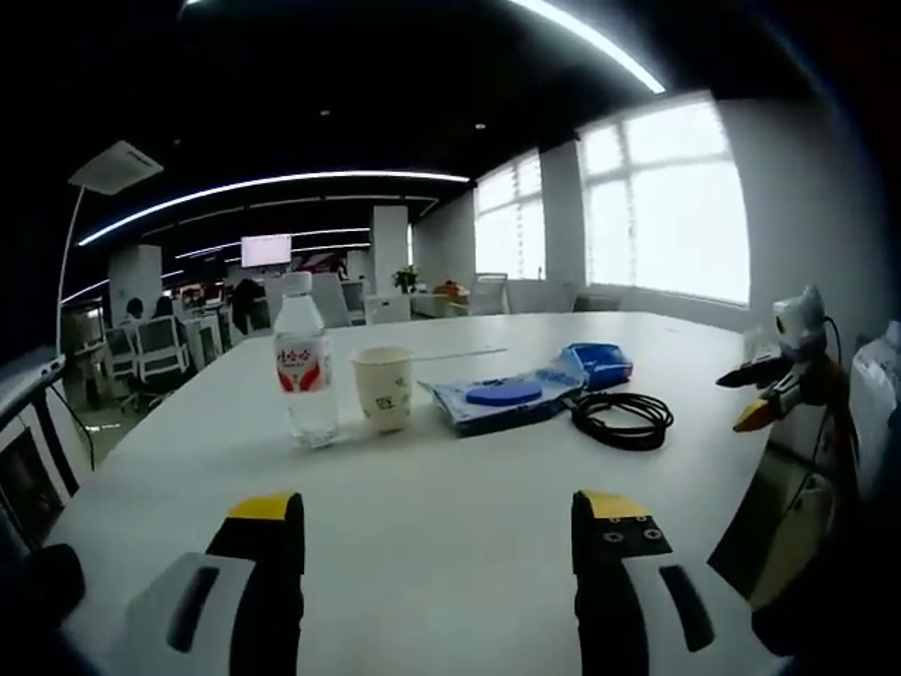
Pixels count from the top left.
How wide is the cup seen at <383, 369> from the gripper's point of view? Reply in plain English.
To grasp the cup seen at <383, 369>, the gripper must open about 54 millimetres.
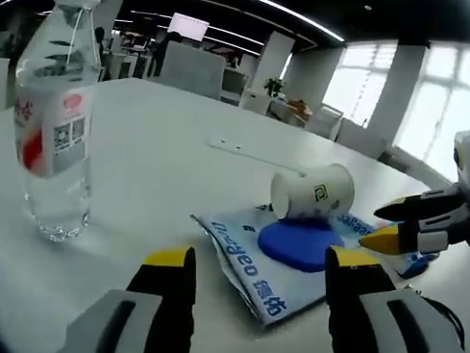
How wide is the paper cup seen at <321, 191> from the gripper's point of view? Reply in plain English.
To grasp the paper cup seen at <321, 191>, the gripper must open about 54 millimetres.
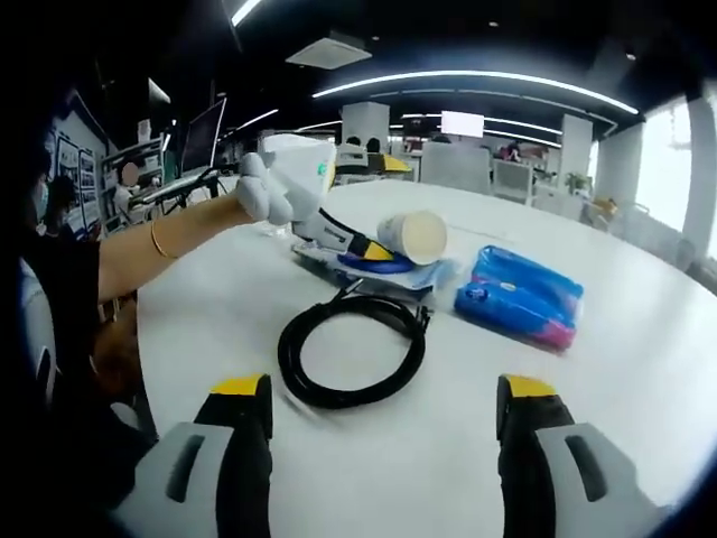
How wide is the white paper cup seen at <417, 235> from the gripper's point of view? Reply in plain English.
To grasp the white paper cup seen at <417, 235>, the gripper must open about 60 millimetres.
